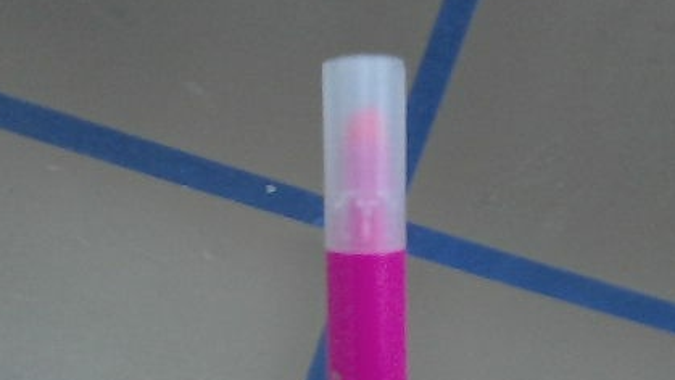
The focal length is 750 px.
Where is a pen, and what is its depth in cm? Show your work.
Pixel: (364, 86)
Endpoints: (328, 352), (404, 351)
Size in the image = √((404 − 328)² + (352 − 351)²) = 76 px
True size ≈ 1.5 cm
Distance = focal length × true size ÷ size in the image = 750 × 1.5 ÷ 76 = 14.8 cm
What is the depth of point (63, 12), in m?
0.211
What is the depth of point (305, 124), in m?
0.224
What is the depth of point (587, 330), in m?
0.248
